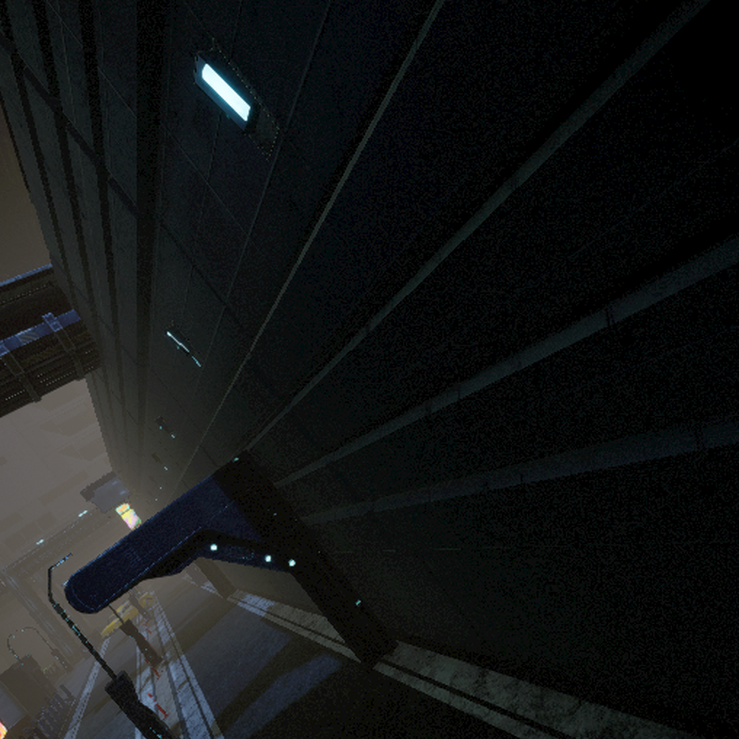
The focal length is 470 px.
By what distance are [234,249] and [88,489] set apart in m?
33.9

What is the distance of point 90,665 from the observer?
35.9 m

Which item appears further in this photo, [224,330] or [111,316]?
[111,316]

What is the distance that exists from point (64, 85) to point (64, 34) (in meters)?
0.83

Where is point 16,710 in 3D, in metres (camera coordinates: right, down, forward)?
(-20.38, 19.79, 26.07)

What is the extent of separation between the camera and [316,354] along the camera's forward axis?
5.31m

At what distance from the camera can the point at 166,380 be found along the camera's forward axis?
37.5ft

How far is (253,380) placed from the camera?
22.9 ft

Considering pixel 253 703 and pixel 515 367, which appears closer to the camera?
pixel 515 367

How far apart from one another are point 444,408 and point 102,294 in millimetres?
9208

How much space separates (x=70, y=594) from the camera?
23.4 feet

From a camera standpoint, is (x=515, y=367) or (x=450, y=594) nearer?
(x=515, y=367)

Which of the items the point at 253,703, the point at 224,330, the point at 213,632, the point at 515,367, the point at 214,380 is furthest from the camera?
the point at 213,632

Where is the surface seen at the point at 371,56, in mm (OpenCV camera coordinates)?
(18, -2033, 3192)

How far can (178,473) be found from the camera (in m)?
17.9

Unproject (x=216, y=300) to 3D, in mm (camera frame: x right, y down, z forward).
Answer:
(-2237, -980, 6941)

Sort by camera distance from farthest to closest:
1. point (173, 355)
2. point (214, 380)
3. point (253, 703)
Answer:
point (253, 703), point (173, 355), point (214, 380)

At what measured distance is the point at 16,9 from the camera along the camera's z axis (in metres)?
6.00

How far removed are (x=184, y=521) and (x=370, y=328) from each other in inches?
233

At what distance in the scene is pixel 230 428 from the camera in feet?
29.9

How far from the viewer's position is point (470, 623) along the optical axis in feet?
22.1

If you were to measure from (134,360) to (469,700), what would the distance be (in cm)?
1043

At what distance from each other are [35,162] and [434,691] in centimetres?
1132
